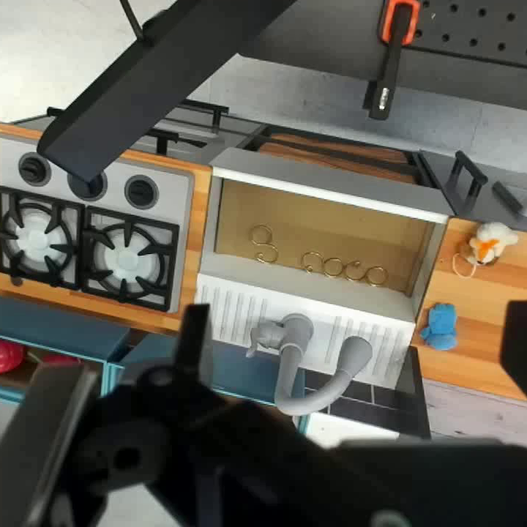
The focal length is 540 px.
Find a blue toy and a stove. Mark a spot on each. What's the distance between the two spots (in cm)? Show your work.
Blue toy: pixel (438, 335), depth ≈ 76.0 cm
Stove: pixel (91, 236), depth ≈ 79.1 cm
Difference in the image plane ≈ 52.2 cm
Depth difference = 79.1 − 76.0 = 3.1 cm
Total distance = √(difference in the image plane² + depth difference²) = √(52.2² + 3.1²) = 52.3 cm
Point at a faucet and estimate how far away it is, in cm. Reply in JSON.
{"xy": [286, 335], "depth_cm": 77.0}
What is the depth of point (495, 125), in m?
1.190
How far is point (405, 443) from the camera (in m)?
0.097
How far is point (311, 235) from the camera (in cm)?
85.9
